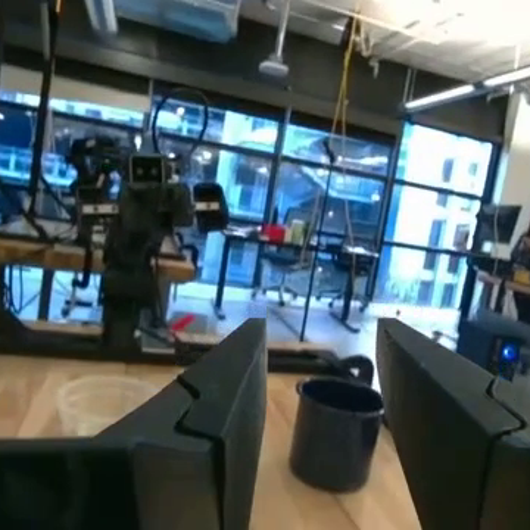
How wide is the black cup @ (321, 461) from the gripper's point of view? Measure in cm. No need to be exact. Somewhere near 8 cm.
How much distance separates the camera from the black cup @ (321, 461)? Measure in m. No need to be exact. It's roughly 0.48 m from the lens.
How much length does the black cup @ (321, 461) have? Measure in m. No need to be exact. Roughly 0.12 m.
